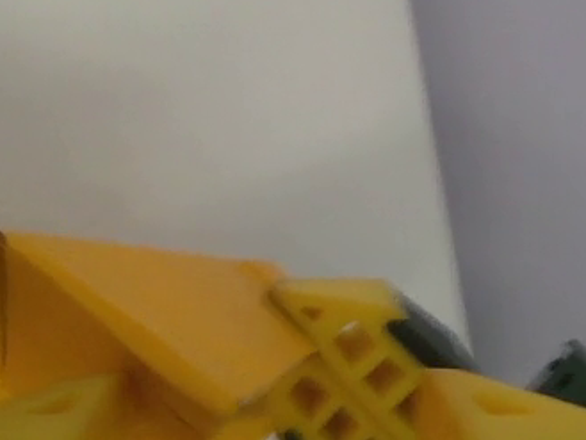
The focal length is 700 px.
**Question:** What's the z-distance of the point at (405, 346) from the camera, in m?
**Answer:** about 0.166 m

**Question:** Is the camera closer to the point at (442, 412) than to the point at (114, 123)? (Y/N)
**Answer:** Y

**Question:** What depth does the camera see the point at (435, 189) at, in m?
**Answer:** about 0.672 m

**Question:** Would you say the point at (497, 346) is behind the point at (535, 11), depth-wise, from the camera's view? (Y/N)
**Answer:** Y

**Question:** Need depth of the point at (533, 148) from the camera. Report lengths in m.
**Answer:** about 0.668 m

